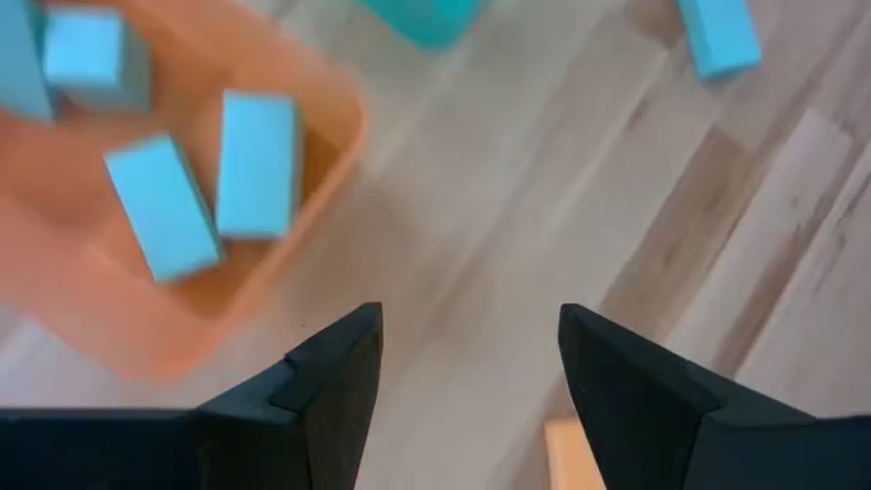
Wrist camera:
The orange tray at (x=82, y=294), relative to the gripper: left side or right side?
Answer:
Left
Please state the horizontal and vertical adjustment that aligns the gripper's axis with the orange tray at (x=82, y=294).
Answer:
Left by 17 centimetres, down by 3 centimetres
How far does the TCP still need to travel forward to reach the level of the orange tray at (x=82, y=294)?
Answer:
8 centimetres
